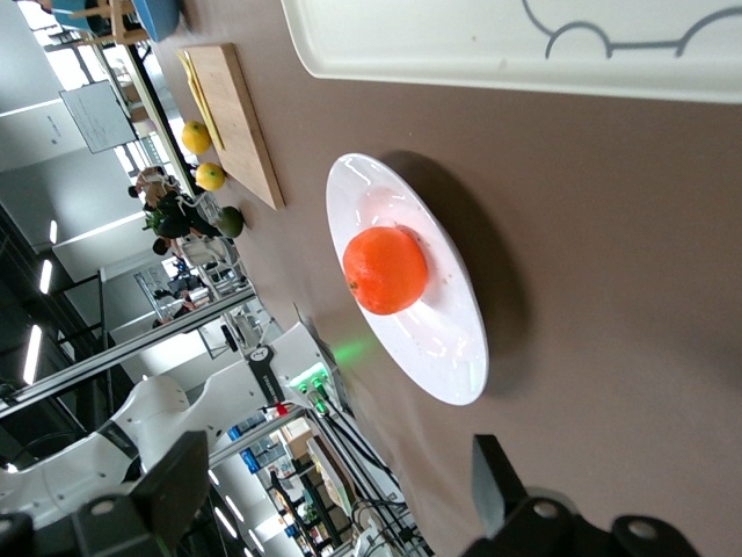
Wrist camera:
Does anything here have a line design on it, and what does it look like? The white tray has a grey, curving, scalloped line on it.
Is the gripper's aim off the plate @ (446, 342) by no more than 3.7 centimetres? no
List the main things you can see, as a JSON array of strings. ["orange fruit", "white plate", "white tray", "wooden board", "yellow utensil", "yellow fruits", "dark green round object", "white robot arm", "black gripper fingers", "brown tabletop", "people", "whiteboard"]
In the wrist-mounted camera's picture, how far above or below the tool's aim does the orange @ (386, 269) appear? 4.6 centimetres up in the wrist view.
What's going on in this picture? An orange fruit sits on a white plate on a brown table, with a white robot arm nearby and people in a large workspace behind.
